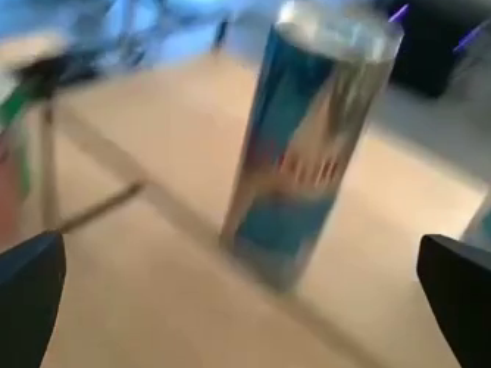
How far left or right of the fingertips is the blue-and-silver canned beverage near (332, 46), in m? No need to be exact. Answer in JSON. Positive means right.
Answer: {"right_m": 0.04}
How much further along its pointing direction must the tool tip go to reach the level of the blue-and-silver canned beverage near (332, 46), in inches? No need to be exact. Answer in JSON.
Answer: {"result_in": 4}
